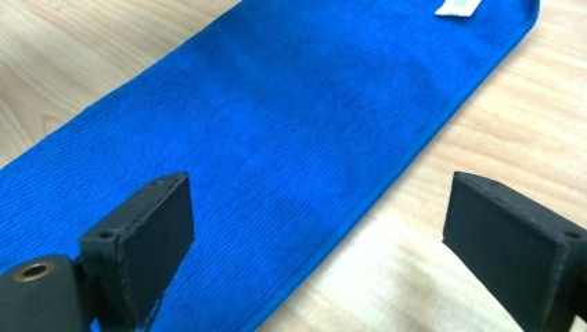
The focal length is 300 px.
closer: pixel (175, 202) or pixel (499, 85):
pixel (175, 202)
the cloth at (277, 104) distance from pixel (499, 85):
12.3 cm
more distant: the cloth at (277, 104) or pixel (374, 219):
the cloth at (277, 104)
